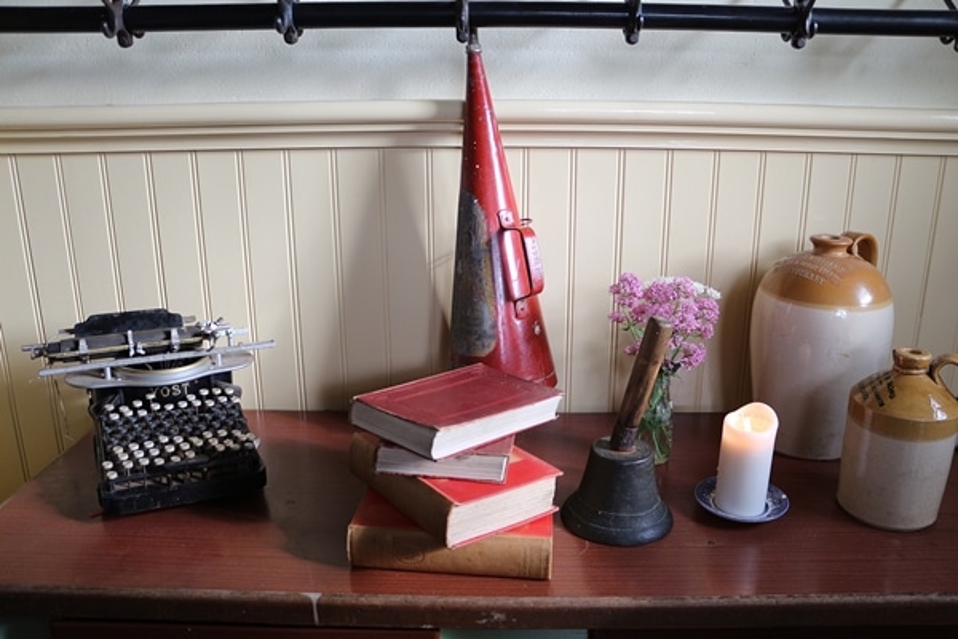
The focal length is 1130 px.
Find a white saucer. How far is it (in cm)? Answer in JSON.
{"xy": [770, 504], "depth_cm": 153.3}
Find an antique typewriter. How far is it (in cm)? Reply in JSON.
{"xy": [160, 408], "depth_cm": 160.4}
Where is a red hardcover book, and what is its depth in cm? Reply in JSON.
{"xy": [454, 409], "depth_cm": 143.5}
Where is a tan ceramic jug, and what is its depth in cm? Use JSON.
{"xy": [819, 339], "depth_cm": 162.3}
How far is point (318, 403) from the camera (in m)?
1.868
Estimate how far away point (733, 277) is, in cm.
181.7
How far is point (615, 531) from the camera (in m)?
1.451
